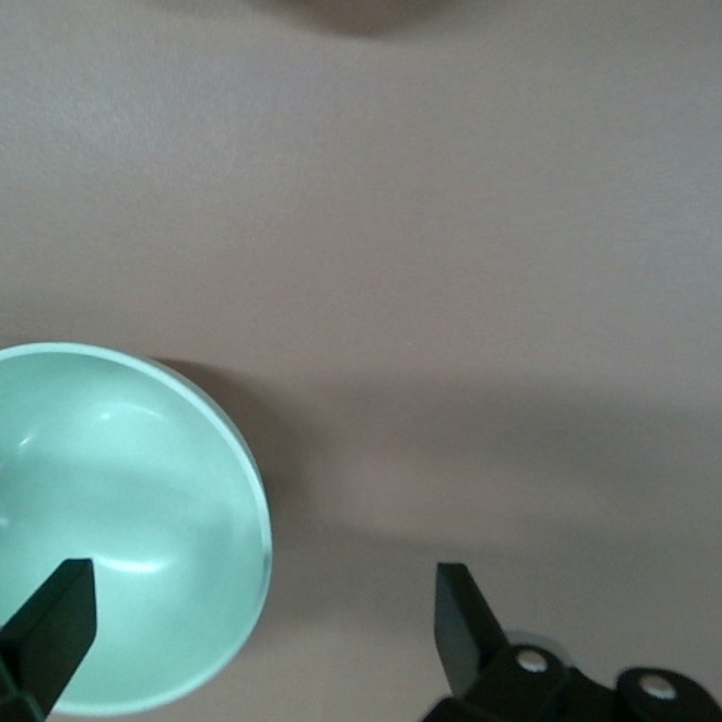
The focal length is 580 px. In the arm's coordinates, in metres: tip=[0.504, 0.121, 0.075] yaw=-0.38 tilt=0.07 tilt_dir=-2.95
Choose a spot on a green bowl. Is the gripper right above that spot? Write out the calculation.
Green bowl: at (45, 455)
Going straight down, the gripper lands at: (293, 478)
Error right in the image ≈ -0.101 m
Error up in the image ≈ 0.011 m
Image right, in the arm's axes = (cos(yaw), sin(yaw)) = (cos(-0.38), sin(-0.38)) = (0.929, -0.371)
Image up, in the arm's axes = (-sin(yaw), cos(yaw)) = (0.371, 0.929)
Move = error right × image right + error up × image up = -0.101 × (0.929, -0.371) + 0.011 × (0.371, 0.929) = (-0.090, 0.048) m
Goal = tip + move = (0.504, 0.121) + (-0.090, 0.048) = (0.414, 0.169) m
Length of the move = √((-0.090)² + 0.048²) = 0.102 m
Lined up (within 0.02 m)? 0.102 ≥ 0.02, so no
